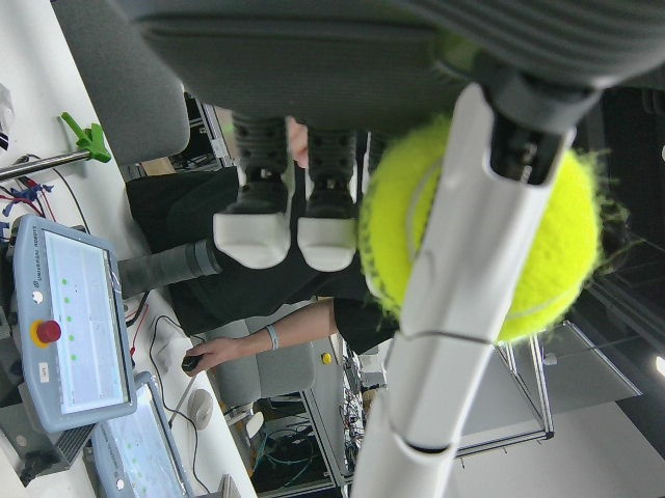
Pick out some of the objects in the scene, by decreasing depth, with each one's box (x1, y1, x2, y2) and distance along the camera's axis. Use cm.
1. gray office chair: [206, 303, 315, 411], 203.5 cm
2. gray office chair: [53, 0, 189, 171], 129.0 cm
3. white computer mouse: [188, 389, 214, 430], 122.0 cm
4. green plastic clamp: [60, 112, 112, 163], 104.5 cm
5. metal rod: [0, 150, 90, 181], 76.2 cm

